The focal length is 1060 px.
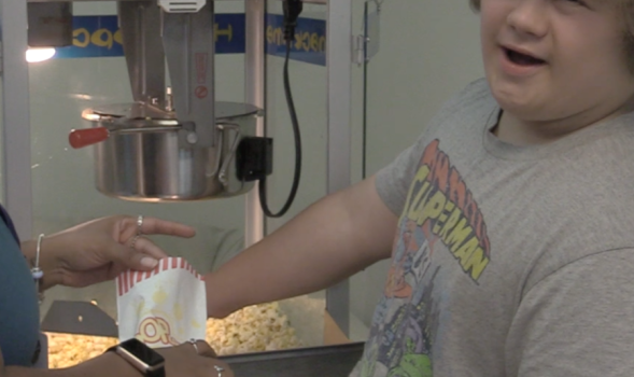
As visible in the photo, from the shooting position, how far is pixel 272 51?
62.0 inches

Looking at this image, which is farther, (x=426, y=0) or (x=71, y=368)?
(x=426, y=0)

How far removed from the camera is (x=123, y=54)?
144cm

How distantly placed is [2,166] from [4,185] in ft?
0.08

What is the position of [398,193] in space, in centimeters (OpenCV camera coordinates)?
(10, 1, 134)

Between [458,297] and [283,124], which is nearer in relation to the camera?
[458,297]

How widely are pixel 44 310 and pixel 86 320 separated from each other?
0.19 feet

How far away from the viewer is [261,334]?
1.53 meters

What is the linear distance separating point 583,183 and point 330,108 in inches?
21.7

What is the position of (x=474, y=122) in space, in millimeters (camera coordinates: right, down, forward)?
(171, -73, 1175)

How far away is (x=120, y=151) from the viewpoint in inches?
56.5

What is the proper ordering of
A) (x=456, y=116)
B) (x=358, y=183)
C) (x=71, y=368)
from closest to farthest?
1. (x=71, y=368)
2. (x=456, y=116)
3. (x=358, y=183)

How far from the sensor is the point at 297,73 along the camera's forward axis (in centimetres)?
154

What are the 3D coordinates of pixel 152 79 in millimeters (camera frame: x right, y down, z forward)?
(-225, -149, 1426)

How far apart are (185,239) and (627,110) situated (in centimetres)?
68

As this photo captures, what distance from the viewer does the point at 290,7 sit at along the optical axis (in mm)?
1522

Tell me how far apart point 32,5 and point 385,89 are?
5.01 feet

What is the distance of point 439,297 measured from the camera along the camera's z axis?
3.51 feet

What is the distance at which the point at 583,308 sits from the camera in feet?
3.05

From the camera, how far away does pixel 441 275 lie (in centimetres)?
107

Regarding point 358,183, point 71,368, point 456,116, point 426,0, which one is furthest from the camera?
point 426,0

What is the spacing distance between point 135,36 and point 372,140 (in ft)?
4.95

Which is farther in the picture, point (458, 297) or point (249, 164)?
point (249, 164)
